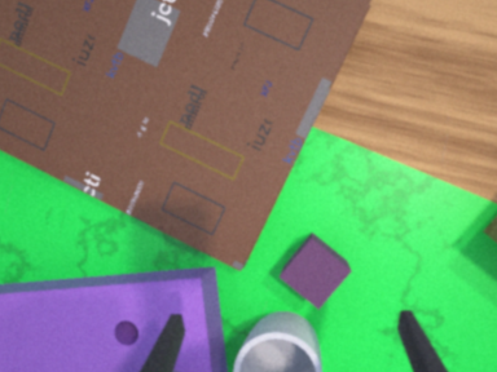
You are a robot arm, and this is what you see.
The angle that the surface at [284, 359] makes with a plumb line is 90°.
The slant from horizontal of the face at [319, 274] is 0°.
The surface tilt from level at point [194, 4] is 0°.
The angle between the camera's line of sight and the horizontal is 79°.
